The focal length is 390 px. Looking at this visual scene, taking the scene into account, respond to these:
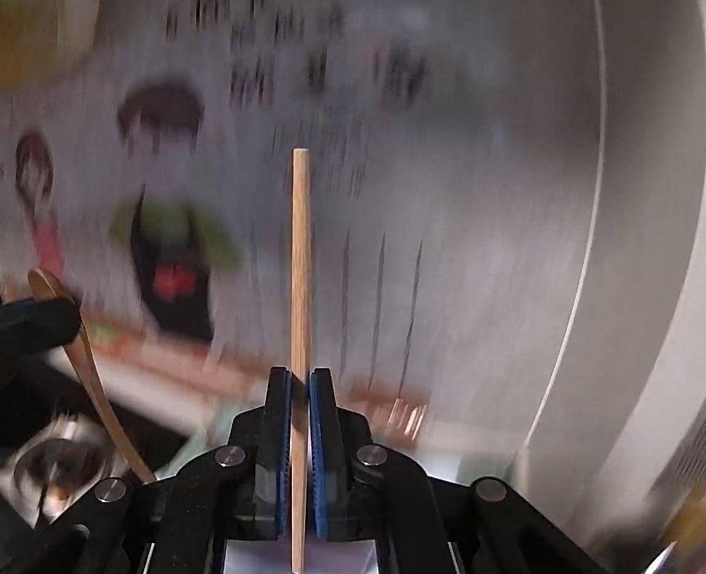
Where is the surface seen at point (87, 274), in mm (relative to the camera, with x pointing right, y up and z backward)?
(-498, 22, -608)

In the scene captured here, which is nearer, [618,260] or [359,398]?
[618,260]

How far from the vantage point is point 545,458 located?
36.4cm

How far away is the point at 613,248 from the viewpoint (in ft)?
0.941

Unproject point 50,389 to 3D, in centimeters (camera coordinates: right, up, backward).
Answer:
(-57.4, -20.5, -55.9)

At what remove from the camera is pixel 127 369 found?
2.108 ft

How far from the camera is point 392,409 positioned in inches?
19.76

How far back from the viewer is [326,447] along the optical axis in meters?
0.087

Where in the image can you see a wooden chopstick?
(300, 292)

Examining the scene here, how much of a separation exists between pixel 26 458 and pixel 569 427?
0.697 meters

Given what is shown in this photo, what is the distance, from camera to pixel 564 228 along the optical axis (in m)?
0.353

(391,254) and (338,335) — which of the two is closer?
(391,254)

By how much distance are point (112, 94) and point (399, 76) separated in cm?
41.6

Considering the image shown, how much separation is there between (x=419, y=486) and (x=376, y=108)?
36.4cm

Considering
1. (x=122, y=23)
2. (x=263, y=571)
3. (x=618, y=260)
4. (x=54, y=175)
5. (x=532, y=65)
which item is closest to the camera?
(x=618, y=260)

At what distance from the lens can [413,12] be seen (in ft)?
1.016

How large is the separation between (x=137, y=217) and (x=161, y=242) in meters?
0.060

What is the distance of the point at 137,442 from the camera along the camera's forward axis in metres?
0.494
